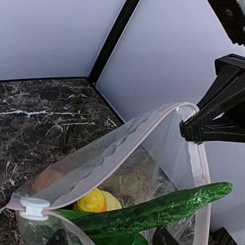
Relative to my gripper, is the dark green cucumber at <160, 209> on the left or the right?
Right.

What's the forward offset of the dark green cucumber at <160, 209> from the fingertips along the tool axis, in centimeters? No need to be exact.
6 cm.

